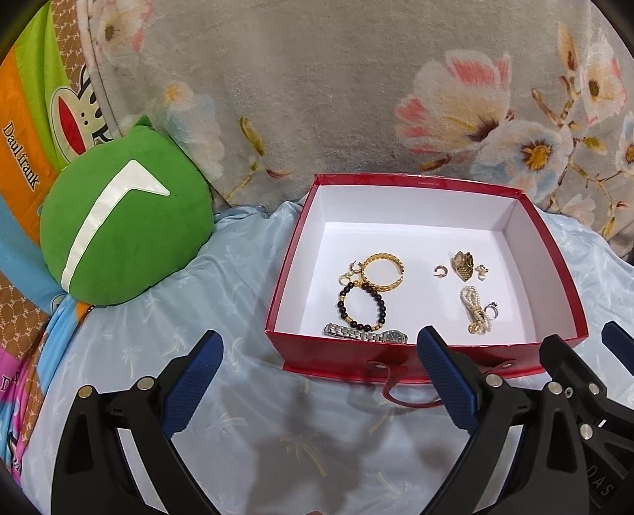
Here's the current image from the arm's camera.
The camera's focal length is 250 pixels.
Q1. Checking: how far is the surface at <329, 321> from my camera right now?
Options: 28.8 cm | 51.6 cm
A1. 28.8 cm

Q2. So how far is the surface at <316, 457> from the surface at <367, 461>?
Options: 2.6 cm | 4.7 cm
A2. 4.7 cm

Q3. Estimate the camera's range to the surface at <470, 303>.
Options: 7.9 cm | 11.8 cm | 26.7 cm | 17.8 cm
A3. 26.7 cm

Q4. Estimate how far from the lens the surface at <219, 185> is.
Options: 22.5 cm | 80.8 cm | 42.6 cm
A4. 42.6 cm

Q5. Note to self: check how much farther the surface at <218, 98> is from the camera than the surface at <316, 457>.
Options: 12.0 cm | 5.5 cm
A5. 12.0 cm

